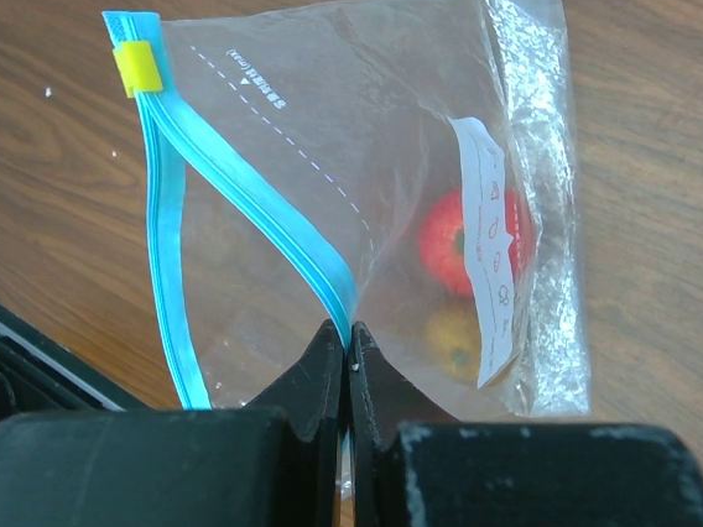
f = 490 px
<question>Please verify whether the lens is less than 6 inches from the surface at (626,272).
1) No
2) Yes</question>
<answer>1) No</answer>
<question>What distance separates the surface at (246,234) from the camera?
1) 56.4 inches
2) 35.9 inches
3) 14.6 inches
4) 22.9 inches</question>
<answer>3) 14.6 inches</answer>
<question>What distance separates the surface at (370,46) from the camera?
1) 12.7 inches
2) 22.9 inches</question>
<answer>1) 12.7 inches</answer>
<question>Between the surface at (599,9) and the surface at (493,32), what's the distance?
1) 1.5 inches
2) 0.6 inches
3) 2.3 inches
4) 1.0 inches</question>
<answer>3) 2.3 inches</answer>
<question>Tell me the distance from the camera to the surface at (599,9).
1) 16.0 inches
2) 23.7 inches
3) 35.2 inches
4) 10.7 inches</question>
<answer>4) 10.7 inches</answer>
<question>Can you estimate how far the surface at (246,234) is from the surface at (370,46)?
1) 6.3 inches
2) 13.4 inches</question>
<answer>1) 6.3 inches</answer>
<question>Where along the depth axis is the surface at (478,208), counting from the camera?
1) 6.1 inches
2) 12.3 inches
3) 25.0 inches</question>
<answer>2) 12.3 inches</answer>
